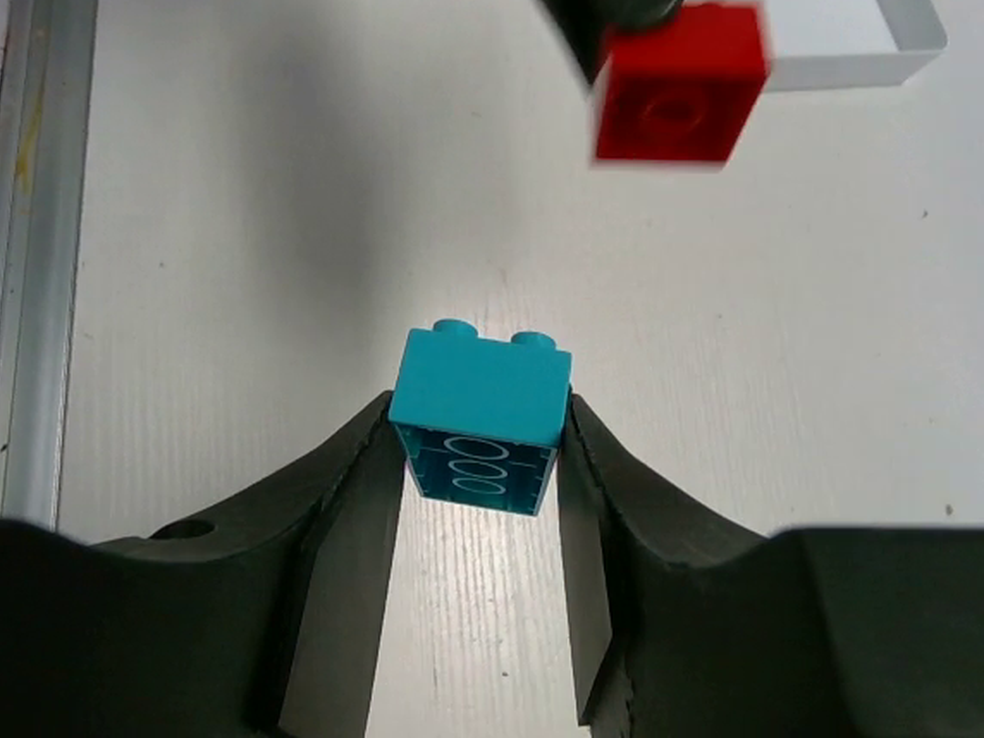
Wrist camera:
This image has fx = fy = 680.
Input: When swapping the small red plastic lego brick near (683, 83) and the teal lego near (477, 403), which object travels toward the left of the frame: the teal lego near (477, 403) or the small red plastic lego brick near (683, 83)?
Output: the small red plastic lego brick
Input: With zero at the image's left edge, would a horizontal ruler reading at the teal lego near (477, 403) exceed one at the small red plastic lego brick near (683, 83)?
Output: no
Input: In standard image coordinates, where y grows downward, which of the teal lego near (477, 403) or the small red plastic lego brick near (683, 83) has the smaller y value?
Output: the small red plastic lego brick
